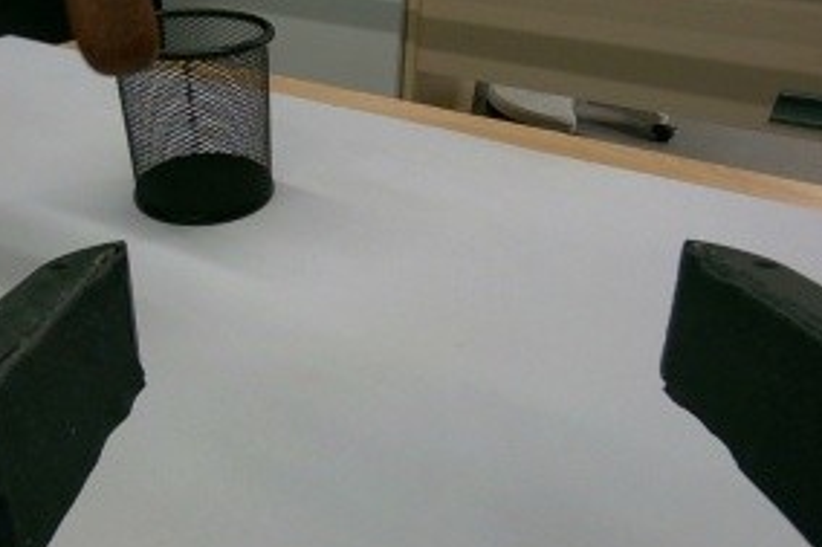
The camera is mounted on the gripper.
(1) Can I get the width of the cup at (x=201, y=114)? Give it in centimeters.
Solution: 7.3 cm.
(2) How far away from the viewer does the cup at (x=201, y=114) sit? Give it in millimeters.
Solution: 318 mm.
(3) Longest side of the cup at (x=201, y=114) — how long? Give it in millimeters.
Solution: 125 mm.
